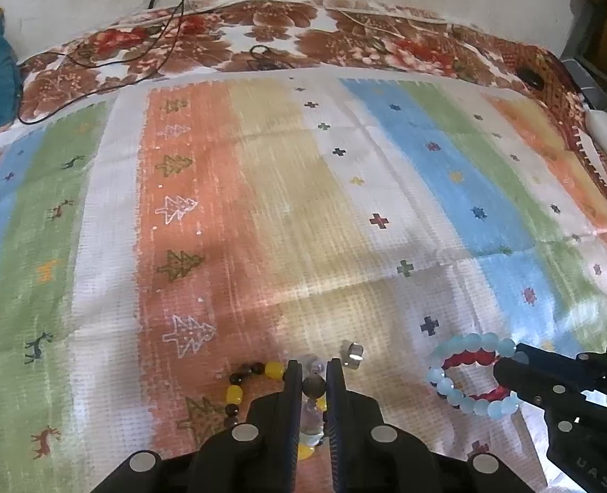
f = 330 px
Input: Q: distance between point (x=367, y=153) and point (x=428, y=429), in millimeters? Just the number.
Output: 314
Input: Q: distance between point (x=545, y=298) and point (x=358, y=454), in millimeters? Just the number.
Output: 343
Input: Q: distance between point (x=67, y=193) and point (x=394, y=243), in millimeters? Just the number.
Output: 369
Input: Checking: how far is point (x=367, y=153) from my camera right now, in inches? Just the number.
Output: 15.5
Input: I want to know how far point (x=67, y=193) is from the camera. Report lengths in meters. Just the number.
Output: 0.313
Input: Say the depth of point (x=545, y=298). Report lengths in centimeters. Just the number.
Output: 29.4
